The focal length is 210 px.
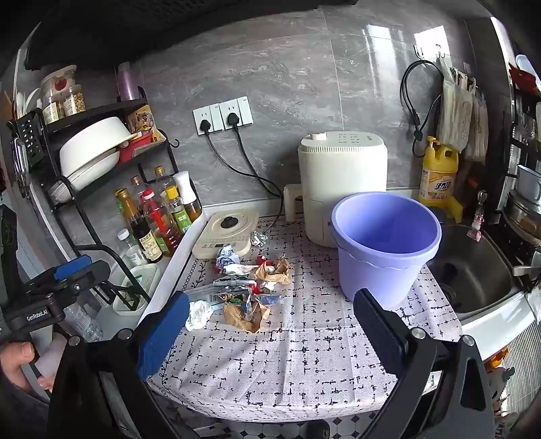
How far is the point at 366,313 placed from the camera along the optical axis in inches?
3.53

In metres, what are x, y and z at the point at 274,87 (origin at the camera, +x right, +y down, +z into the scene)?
(0.010, -0.405, 0.481)

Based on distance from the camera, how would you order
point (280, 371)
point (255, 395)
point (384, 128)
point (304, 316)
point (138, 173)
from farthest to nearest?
point (138, 173)
point (384, 128)
point (304, 316)
point (280, 371)
point (255, 395)

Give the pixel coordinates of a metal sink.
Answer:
(473,274)

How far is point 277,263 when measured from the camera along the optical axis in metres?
0.503

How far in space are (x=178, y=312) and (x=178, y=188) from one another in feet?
1.986

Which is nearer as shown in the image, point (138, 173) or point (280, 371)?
point (280, 371)

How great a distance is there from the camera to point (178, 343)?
352 mm

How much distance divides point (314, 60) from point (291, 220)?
0.483 metres

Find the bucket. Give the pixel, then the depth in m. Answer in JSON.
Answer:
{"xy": [385, 243], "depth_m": 0.415}

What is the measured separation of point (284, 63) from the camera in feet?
1.427

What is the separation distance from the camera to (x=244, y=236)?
1.883ft

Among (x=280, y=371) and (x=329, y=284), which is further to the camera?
(x=329, y=284)

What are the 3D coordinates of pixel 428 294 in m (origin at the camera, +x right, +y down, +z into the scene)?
(0.332, 0.132, 0.328)

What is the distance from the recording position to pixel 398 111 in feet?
1.519

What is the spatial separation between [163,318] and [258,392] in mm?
285

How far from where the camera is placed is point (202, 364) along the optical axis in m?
0.313

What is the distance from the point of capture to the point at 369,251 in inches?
9.97

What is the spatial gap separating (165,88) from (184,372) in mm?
761
